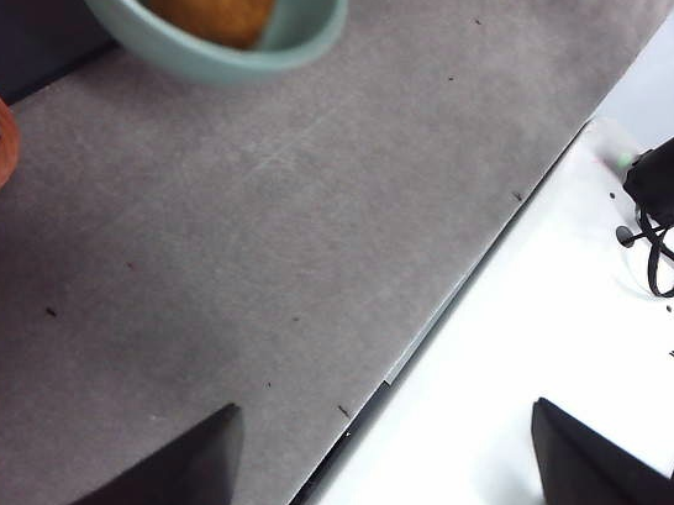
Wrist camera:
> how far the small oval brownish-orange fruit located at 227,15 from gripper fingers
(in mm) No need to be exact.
256
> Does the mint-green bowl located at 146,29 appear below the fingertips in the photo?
no
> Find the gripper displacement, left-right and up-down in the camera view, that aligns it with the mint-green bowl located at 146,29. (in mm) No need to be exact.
left by 107 / up by 88
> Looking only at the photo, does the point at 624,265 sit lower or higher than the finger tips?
higher
